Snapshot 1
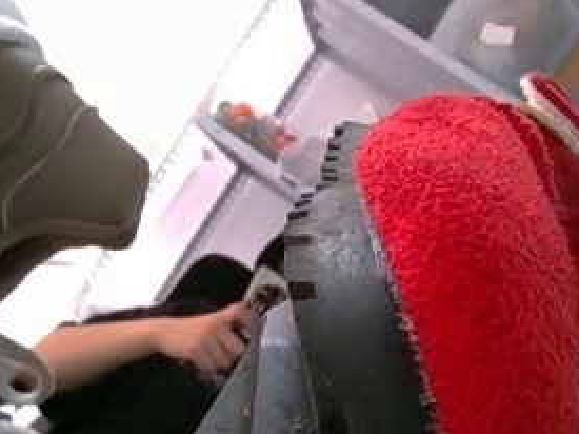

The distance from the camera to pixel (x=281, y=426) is 6.8 centimeters.
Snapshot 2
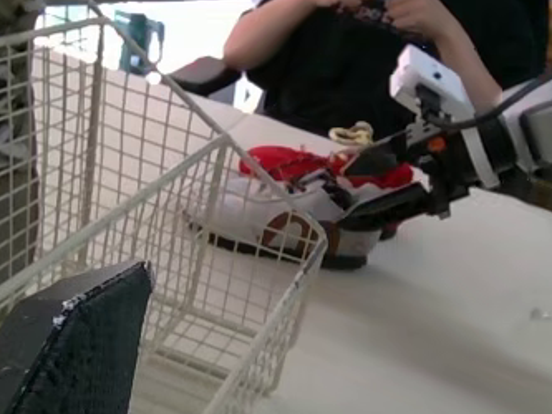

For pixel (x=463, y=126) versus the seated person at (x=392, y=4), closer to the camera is pixel (x=463, y=126).
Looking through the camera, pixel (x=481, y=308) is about 52.0 centimeters away.
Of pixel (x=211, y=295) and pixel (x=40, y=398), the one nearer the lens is pixel (x=40, y=398).
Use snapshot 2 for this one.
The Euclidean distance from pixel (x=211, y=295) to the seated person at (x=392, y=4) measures 76.9 centimeters.
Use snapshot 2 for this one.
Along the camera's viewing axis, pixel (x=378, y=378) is 41.7 centimeters out.
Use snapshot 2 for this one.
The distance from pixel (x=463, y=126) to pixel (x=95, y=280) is 40.5 centimeters.
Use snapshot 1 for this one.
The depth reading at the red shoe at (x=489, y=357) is 6.0 centimeters.
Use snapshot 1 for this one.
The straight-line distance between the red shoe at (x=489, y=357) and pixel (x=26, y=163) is 20.7 centimeters.
